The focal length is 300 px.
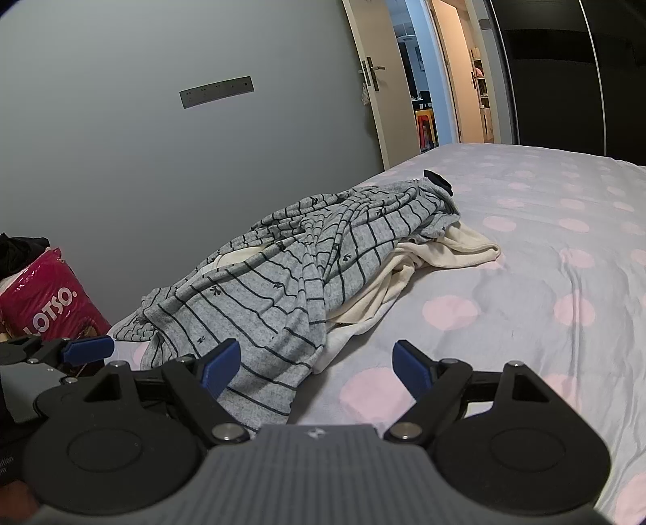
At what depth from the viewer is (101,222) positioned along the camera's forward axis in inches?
43.70

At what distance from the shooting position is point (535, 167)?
0.842 metres

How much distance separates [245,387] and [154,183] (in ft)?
4.385

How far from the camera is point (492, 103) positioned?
1819mm

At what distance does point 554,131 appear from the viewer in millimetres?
1586

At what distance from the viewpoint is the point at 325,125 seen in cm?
181.9

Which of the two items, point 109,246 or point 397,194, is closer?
point 397,194

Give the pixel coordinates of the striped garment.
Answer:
[291, 275]

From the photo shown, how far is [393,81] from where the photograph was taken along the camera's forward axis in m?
1.979

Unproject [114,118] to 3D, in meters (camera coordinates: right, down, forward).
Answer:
(-0.959, -0.713, 1.022)

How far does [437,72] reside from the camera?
110.08 inches

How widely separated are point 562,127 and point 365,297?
2367 millimetres

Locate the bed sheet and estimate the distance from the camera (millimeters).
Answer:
(525,283), 367 millimeters

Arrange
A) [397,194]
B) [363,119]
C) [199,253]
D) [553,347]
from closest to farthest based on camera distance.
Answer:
[553,347]
[397,194]
[199,253]
[363,119]

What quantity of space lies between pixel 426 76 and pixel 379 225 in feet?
11.966

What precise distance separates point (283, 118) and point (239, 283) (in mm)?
1522

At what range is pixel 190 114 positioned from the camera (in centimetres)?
127.2

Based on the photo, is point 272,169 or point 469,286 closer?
point 469,286

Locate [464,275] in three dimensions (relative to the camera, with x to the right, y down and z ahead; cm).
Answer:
(21.7, 0.5, 41.9)
